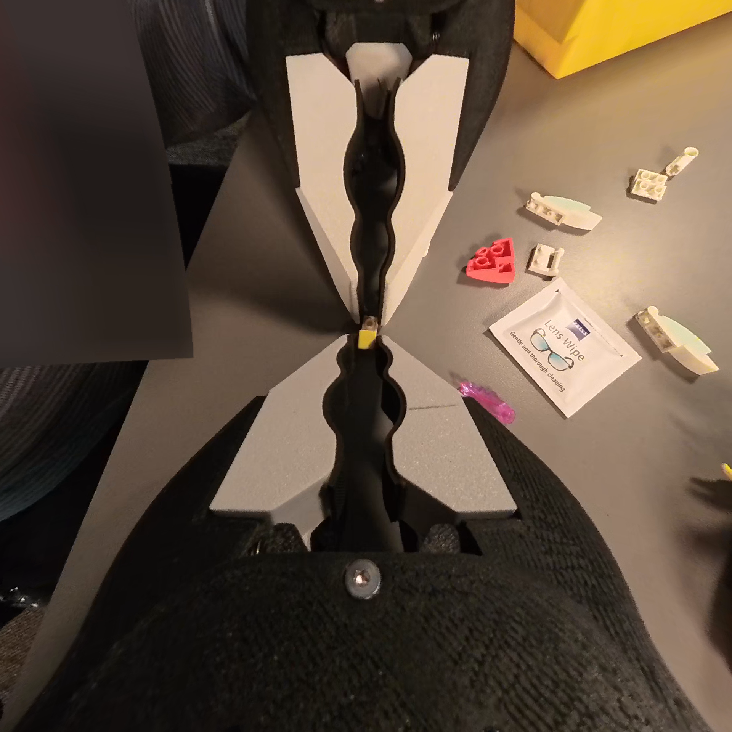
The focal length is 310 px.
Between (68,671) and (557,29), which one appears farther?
(557,29)

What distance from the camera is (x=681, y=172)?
0.603 feet

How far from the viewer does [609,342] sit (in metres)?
0.152

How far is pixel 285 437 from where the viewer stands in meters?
0.082

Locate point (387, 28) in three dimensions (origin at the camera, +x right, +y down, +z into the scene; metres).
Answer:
(0.008, -0.120, 0.110)

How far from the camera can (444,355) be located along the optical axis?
0.154 m

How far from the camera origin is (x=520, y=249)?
17.1 cm

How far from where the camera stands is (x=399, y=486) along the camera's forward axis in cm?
7.1

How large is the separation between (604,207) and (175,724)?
25.3cm

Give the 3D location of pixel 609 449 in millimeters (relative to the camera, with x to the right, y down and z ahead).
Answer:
(110, 38, 138)

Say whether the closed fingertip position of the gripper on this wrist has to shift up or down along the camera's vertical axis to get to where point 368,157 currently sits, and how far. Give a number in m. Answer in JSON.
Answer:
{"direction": "up", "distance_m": 0.117}

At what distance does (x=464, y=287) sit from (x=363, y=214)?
7.4 cm

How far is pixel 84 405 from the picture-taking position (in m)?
0.199

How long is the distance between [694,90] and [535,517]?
12.37 inches

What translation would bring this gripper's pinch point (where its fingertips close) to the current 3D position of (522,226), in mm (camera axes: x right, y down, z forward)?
(90, -66, 22)

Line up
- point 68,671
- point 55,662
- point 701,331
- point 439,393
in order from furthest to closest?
point 701,331 → point 55,662 → point 439,393 → point 68,671

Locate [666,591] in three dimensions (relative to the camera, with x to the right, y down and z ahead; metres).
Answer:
(0.119, 0.089, 0.122)

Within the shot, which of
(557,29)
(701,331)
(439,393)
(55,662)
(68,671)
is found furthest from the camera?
(557,29)

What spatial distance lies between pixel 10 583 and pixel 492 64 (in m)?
0.438

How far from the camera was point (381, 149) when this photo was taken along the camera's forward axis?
17.4 cm

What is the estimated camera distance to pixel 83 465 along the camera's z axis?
0.220m

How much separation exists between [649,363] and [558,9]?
0.203 meters

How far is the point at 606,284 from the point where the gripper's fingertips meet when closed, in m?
0.132

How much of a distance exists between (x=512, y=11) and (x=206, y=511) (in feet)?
0.569

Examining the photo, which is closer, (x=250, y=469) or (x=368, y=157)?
(x=250, y=469)

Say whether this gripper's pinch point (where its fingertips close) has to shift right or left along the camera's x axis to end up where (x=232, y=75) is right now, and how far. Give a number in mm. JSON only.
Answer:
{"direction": "left", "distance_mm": 82}

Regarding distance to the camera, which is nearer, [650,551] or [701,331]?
[650,551]
